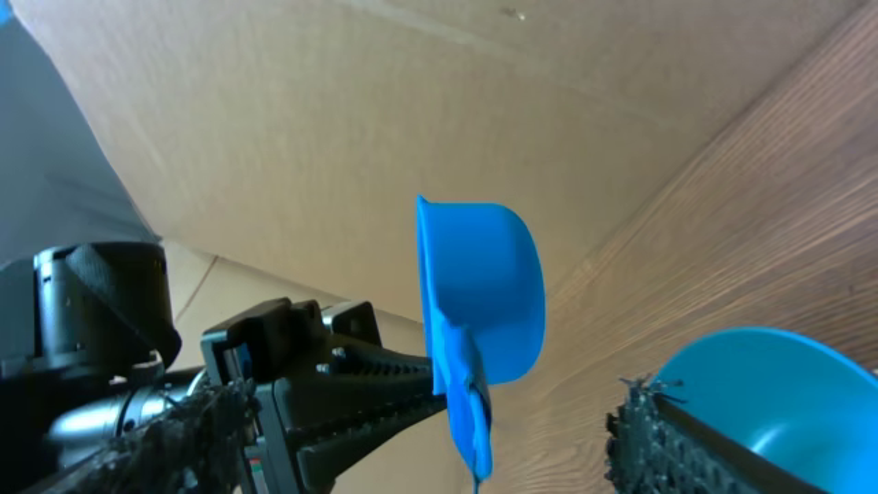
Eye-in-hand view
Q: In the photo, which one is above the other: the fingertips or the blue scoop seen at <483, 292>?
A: The blue scoop seen at <483, 292>.
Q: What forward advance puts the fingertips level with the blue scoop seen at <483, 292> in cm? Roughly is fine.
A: 8 centimetres.
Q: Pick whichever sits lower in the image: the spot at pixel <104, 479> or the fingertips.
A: The spot at pixel <104, 479>.
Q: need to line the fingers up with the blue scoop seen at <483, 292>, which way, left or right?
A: Right.
